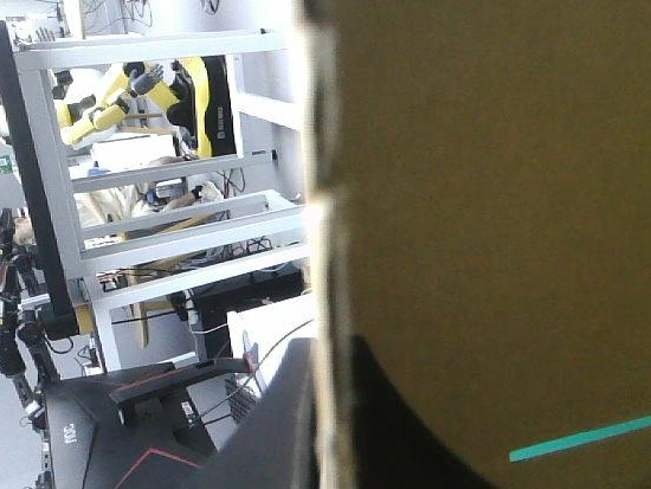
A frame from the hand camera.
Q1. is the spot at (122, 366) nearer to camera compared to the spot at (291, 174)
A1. yes

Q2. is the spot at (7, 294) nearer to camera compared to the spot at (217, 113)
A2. yes

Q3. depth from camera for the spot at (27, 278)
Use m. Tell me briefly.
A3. Roughly 2.03 meters from the viewpoint.

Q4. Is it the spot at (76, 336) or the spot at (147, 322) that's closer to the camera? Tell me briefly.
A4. Should be the spot at (76, 336).

